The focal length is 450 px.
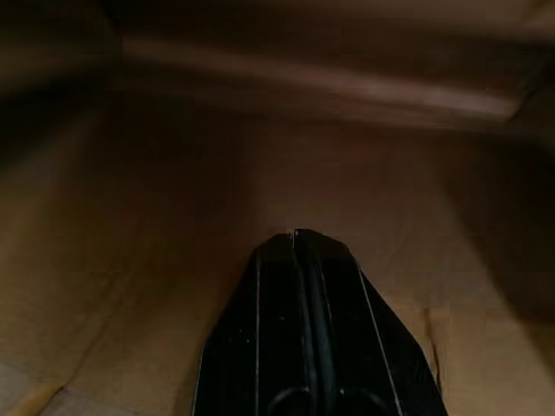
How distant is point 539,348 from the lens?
95mm

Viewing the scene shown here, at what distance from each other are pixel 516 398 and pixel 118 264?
86 mm

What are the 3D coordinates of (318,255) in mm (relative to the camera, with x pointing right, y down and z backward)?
(7, 8, -78)

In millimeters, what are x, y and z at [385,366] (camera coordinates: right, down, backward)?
(15, 21, -61)

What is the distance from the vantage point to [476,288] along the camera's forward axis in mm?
105

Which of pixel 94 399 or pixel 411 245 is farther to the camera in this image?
pixel 411 245

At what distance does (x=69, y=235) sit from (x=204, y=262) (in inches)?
1.30

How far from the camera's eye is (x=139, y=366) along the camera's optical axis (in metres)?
0.081

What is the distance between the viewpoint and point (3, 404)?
0.072m

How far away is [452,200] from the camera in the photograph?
12.4 centimetres

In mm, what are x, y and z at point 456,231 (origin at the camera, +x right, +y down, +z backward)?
(46, 6, -117)

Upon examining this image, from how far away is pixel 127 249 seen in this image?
0.336 ft

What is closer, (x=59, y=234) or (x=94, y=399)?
(x=94, y=399)

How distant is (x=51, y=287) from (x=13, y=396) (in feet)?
0.081

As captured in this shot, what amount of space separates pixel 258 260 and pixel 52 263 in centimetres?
4.9

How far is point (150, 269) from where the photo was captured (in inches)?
3.90

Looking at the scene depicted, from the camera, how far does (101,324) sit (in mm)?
87

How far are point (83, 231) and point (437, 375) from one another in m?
0.084

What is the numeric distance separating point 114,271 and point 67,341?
0.061 ft

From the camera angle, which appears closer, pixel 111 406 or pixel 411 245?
pixel 111 406

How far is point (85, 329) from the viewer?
8.6 centimetres
